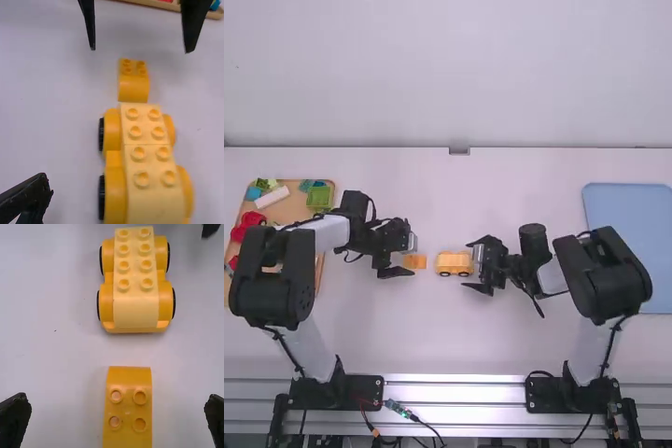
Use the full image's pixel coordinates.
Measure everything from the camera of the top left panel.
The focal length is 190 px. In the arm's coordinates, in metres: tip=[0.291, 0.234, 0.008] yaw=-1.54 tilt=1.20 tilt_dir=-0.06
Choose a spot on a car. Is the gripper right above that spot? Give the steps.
Car: pixel (148, 183)
Going straight down, the gripper lands at: (135, 187)
Error right in the image ≈ 0.007 m
Error up in the image ≈ 0.003 m
Image right, in the arm's axes = (cos(yaw), sin(yaw)) = (cos(-1.54), sin(-1.54)) = (0.031, -1.000)
Image up, in the arm's axes = (-sin(yaw), cos(yaw)) = (1.000, 0.031)
Move = error right × image right + error up × image up = 0.007 × (0.031, -1.000) + 0.003 × (1.000, 0.031) = (0.003, -0.007) m
Goal = tip + move = (0.291, 0.234) + (0.003, -0.007) = (0.294, 0.227) m
Distance to move = √(0.003² + (-0.007)²) = 0.008 m
Lined up (within 0.02 m)? 0.008 < 0.02, so yes
